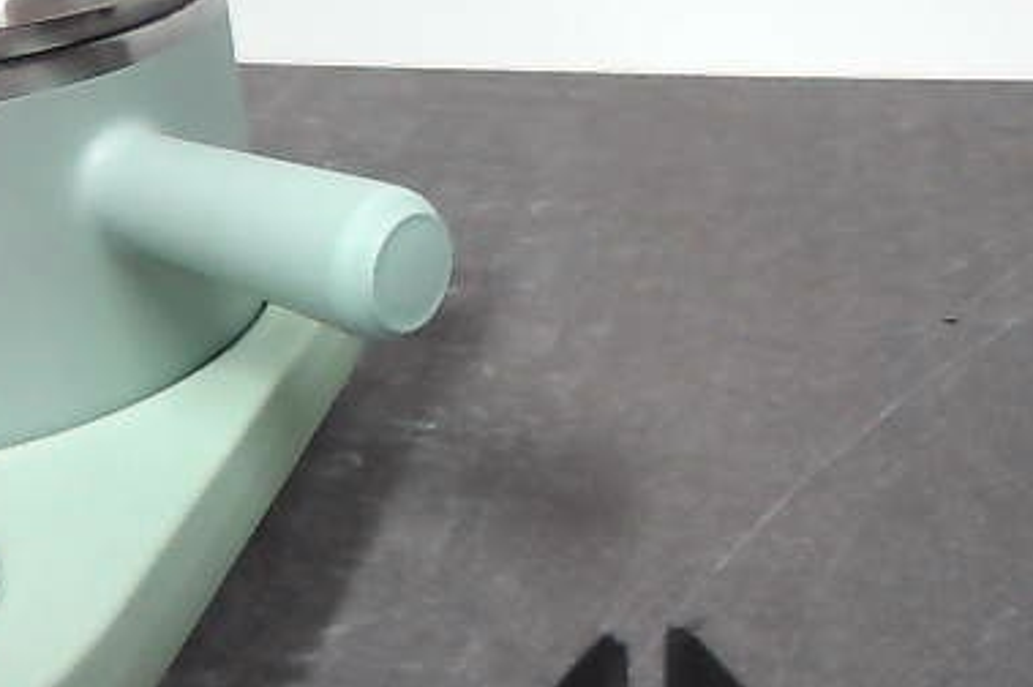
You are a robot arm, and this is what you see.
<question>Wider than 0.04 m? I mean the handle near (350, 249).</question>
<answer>no</answer>
